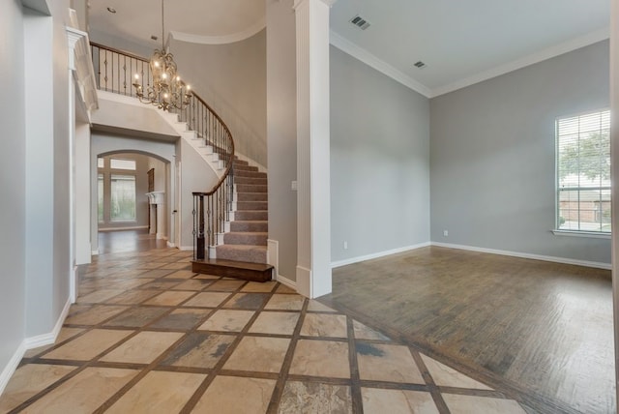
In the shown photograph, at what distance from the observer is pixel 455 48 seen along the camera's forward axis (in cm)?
443

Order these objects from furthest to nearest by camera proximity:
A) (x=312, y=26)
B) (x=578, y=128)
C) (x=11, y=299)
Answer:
(x=578, y=128) → (x=312, y=26) → (x=11, y=299)

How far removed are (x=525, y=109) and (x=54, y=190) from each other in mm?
6832

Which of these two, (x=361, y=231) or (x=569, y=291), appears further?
(x=361, y=231)

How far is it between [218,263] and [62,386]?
7.07 feet

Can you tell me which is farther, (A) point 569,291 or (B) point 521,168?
(B) point 521,168

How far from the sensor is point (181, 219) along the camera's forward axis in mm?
5492

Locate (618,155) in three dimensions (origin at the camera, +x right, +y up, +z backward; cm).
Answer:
(116, 19, -94)

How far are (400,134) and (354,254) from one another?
285cm

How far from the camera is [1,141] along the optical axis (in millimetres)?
1433

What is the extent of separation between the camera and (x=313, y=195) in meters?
2.74

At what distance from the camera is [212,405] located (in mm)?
1275

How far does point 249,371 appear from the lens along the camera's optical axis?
153cm

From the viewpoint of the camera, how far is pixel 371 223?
4.78 m

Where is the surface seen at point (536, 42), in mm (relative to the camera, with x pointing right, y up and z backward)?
(3835, 2788, -4215)

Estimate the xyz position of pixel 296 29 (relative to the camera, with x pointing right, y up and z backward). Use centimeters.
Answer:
(-15, 207, -291)

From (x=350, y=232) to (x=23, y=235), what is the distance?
3.82 metres

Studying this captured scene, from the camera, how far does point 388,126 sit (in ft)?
16.8

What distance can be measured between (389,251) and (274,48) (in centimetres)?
407

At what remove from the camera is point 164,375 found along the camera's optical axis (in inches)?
58.6

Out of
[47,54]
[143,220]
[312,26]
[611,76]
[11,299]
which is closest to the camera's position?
[611,76]

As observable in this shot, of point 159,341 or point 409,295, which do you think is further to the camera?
point 409,295

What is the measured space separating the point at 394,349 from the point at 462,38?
490cm
